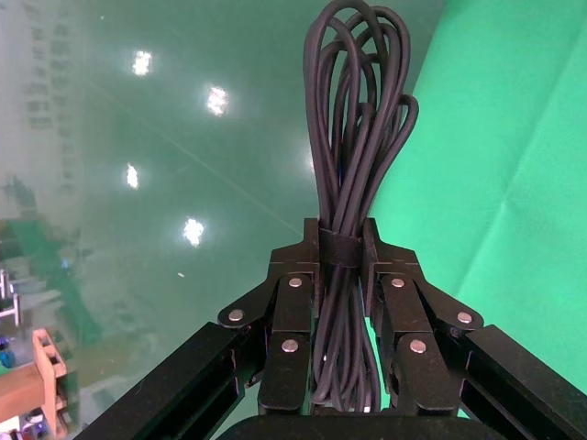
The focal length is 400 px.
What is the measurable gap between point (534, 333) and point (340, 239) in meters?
0.27

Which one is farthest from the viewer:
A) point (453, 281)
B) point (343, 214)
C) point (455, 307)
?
point (453, 281)

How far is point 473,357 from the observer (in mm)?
96

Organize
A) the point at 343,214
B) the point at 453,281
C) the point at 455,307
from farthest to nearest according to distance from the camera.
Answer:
1. the point at 453,281
2. the point at 343,214
3. the point at 455,307

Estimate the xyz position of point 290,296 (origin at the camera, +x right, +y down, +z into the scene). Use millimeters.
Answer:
(-1, 22, 115)

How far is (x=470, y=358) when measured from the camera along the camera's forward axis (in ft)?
0.32

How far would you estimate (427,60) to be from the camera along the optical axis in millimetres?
348

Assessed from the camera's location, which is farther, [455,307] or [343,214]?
[343,214]

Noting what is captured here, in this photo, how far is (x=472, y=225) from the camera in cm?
34.8

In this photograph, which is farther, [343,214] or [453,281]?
[453,281]

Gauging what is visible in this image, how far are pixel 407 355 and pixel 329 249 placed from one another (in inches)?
2.73

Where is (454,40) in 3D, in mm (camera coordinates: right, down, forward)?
(137, -152, 330)

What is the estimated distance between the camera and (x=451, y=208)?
0.36 meters

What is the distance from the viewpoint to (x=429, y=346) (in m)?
0.09

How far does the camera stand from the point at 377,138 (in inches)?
5.82

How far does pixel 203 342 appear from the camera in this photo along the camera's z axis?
3.91 inches

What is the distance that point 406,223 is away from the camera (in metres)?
0.39

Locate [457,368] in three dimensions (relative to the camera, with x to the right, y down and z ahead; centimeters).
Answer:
(4.4, 4.0, 10.3)

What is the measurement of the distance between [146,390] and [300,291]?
49mm

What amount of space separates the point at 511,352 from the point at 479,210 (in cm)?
27.7

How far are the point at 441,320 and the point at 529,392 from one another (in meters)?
0.03
